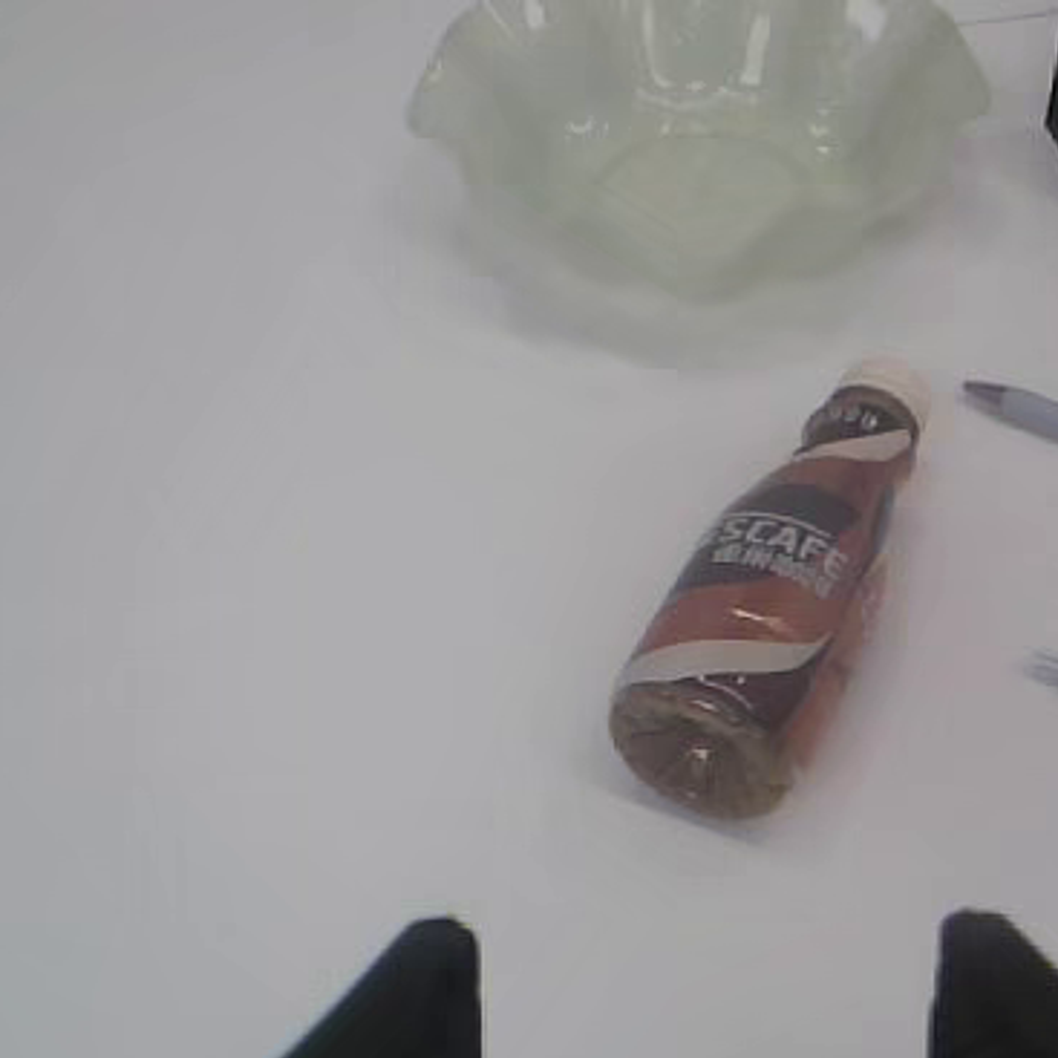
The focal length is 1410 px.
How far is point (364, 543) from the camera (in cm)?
48.2
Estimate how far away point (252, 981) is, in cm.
38.4
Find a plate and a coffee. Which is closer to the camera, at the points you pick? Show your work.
Plate: at (693, 148), depth ≈ 61.5 cm
Coffee: at (765, 606), depth ≈ 38.4 cm
Compare the depths: 38.4 < 61.5
Answer: coffee
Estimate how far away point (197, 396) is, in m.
0.531
